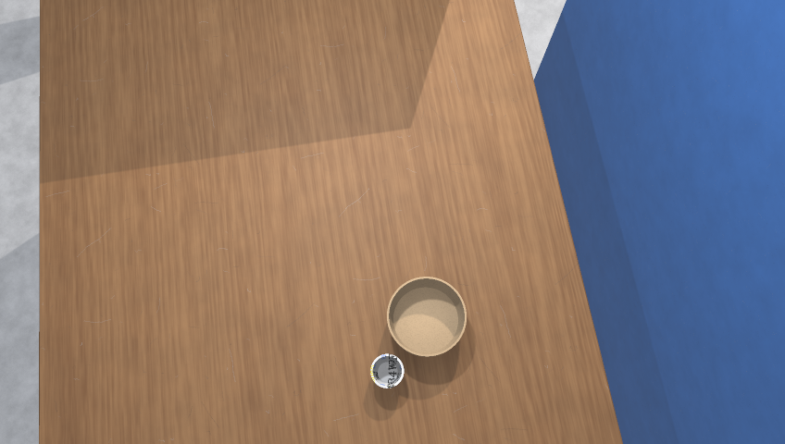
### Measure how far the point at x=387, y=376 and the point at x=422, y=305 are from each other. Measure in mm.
111 millimeters

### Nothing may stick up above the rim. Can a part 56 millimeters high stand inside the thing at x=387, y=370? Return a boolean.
false

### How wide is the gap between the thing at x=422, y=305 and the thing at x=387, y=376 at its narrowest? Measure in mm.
14 millimeters

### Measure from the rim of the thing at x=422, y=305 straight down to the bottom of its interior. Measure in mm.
37 millimeters

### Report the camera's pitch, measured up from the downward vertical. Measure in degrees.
16°

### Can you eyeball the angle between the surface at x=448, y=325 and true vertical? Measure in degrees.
90°

